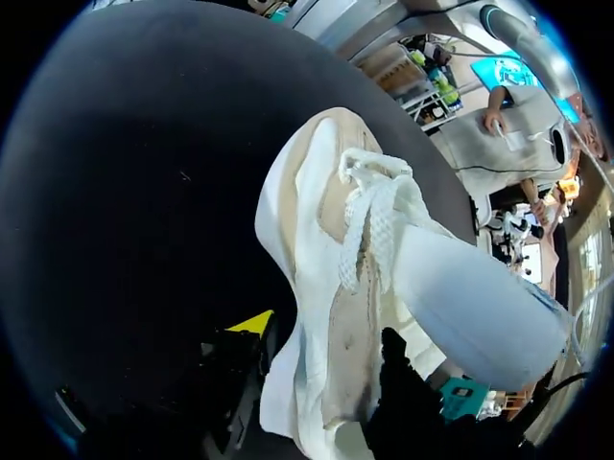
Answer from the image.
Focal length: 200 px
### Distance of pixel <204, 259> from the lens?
123 mm.

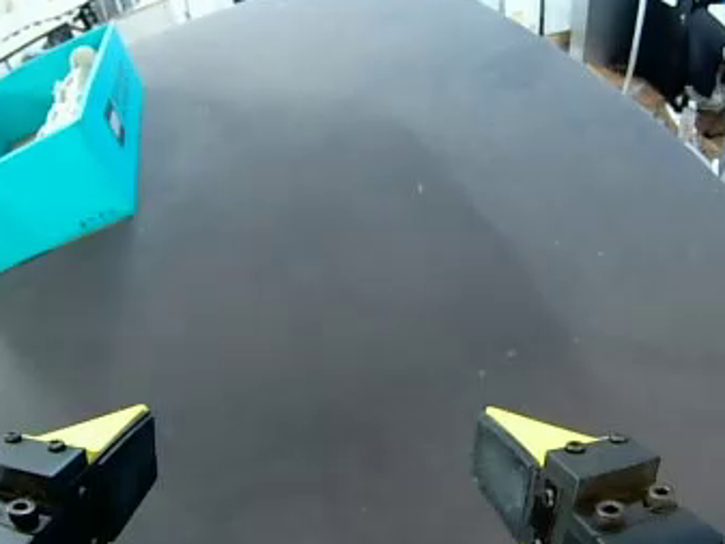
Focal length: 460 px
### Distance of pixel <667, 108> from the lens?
1627 mm.

